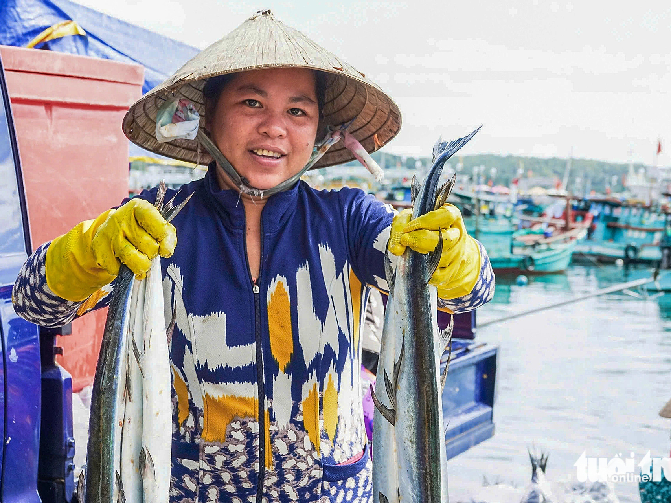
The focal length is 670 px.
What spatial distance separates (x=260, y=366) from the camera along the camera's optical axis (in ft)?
6.70

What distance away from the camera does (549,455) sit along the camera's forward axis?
303 inches

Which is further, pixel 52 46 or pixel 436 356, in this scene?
pixel 52 46

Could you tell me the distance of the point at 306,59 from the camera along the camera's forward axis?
2100 mm

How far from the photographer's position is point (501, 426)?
913cm

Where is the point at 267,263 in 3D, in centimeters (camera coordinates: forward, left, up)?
(211, 22, -4)

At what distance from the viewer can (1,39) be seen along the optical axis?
465 cm

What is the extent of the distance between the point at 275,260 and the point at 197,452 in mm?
639

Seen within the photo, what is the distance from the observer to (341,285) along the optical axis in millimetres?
2147

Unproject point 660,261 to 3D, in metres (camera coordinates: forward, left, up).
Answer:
(34.91, -16.80, -0.50)

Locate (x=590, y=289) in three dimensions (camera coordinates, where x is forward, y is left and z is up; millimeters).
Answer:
(28839, -10923, -1624)

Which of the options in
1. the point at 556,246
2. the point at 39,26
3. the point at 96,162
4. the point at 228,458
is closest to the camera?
the point at 228,458

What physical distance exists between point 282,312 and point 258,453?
0.43 metres

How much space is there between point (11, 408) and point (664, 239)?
37611 mm

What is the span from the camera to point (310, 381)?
2.07 m

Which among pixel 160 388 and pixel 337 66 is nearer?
pixel 160 388

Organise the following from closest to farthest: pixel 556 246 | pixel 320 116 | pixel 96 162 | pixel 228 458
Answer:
pixel 228 458, pixel 320 116, pixel 96 162, pixel 556 246

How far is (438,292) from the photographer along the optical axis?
1927 millimetres

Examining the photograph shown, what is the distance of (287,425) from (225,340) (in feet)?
1.07

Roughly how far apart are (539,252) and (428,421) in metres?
34.3

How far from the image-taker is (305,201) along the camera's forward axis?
7.38 ft

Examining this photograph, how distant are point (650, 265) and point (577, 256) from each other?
17.1 ft

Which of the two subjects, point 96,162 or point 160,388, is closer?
point 160,388
